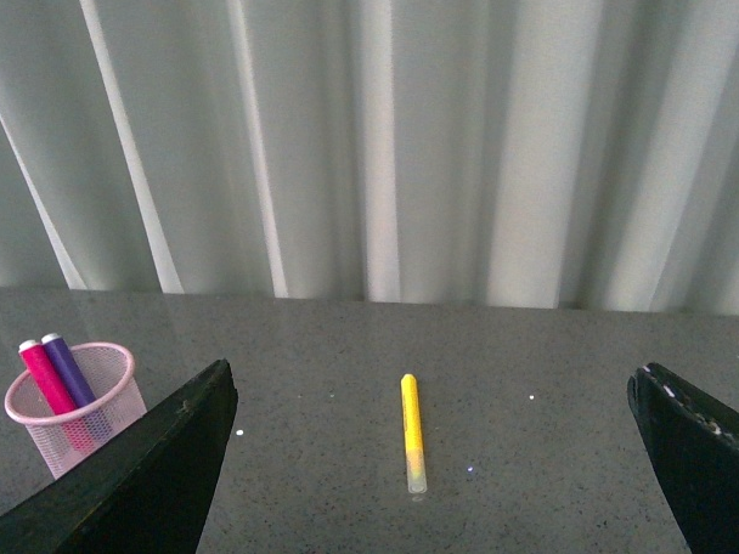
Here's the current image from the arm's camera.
1. How far to the side of the end effector does the cup @ (63, 427) lie?
a: 24.4 centimetres to the left
b: 24.4 centimetres to the right
a
2. How far is the pink pen @ (49, 378) displaced sideways from the gripper fingers?
a: 27.7 centimetres to the right
b: 27.7 centimetres to the left
b
3. Along the viewing direction, how far away is the pink pen @ (49, 378)?
a: 147.2 centimetres
b: 288.9 centimetres
c: 38.2 centimetres
d: 75.0 centimetres
c
4. Camera-to-cup @ (63, 427) range?
a: 75.4 centimetres
b: 162.2 centimetres
c: 35.1 centimetres
d: 16.3 centimetres
c
